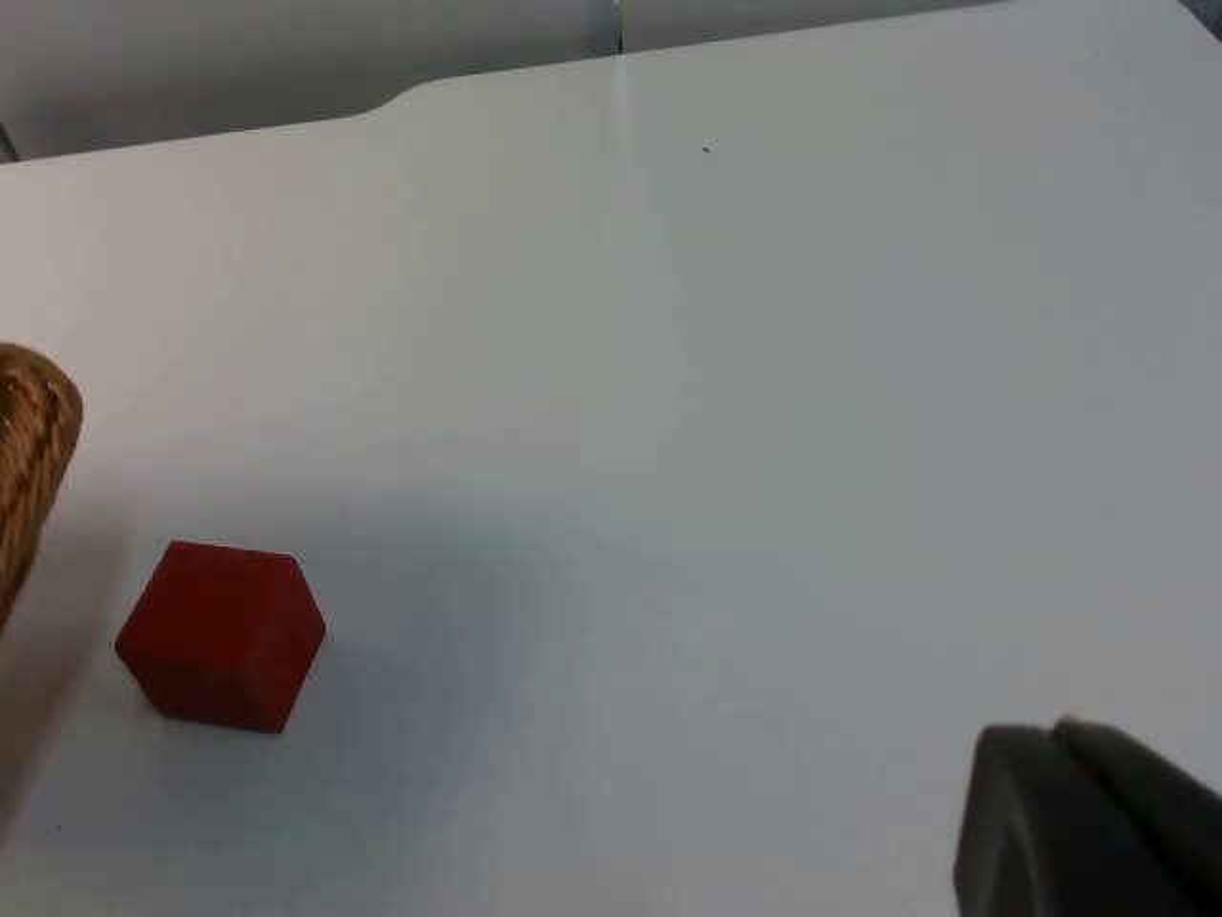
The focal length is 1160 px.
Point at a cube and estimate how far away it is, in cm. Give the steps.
Position in the image: (220, 635)
Edges: (126, 621), (318, 650)
Apparent span = √((318 − 126)² + (650 − 621)²) = 194 px
Real span ≈ 6.9 cm
Distance from the camera = focal length × real span ÷ apparent span = 1160 × 6.9 ÷ 194 = 41.3 cm
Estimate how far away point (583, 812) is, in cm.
39.3
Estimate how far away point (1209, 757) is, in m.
0.385
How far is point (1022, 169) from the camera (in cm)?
61.4
